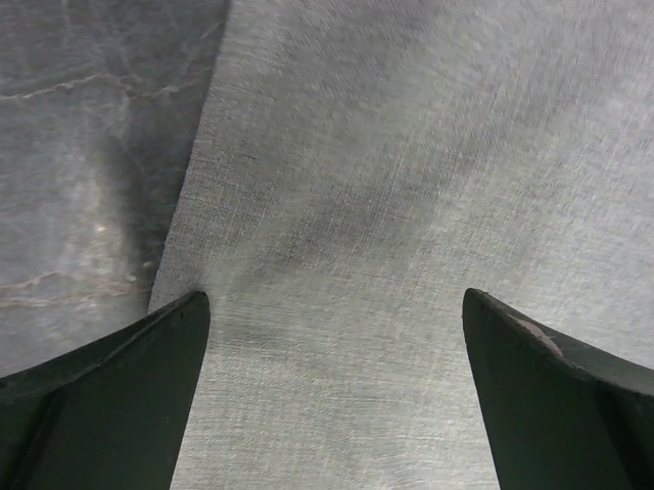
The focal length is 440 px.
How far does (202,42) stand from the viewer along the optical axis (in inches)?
5.05

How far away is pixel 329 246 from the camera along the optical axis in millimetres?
157

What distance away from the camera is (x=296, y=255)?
0.510 ft

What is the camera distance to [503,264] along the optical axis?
0.176m

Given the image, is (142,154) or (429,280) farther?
(429,280)

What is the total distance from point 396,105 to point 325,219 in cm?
4.5

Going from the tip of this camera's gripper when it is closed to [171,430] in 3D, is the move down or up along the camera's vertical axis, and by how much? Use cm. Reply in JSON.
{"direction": "down", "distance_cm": 3.0}

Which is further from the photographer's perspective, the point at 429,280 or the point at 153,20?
the point at 429,280

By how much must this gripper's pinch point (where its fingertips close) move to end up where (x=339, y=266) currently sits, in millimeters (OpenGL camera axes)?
(3, 11, -11)

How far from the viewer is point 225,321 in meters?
0.157

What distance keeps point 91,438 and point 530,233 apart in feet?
0.527

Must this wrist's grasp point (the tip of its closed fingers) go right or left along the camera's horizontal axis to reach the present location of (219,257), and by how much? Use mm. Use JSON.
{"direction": "left", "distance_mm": 38}

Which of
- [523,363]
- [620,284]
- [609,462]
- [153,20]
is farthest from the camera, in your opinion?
[620,284]

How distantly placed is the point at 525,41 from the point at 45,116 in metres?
0.153

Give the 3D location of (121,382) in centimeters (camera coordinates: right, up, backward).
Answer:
(-4.2, -2.8, -9.1)

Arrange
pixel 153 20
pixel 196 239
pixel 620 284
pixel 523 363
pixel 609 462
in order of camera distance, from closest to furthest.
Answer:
pixel 609 462 < pixel 523 363 < pixel 153 20 < pixel 196 239 < pixel 620 284

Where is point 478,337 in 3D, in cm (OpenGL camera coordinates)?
(4.5, -2.8, -13.0)

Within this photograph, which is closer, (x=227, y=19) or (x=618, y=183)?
(x=227, y=19)

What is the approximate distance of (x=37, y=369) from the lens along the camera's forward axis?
0.088 metres

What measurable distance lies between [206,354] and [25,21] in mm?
113

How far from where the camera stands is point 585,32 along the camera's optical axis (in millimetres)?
152

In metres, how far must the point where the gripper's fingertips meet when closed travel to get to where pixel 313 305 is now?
0.016

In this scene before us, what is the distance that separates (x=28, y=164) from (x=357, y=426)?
5.97 inches

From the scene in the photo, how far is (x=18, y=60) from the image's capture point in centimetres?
12.0

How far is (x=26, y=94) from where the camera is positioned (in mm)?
123

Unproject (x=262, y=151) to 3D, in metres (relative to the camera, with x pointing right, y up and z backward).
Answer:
(-0.021, 0.030, -0.142)

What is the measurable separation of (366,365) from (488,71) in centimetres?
11.8
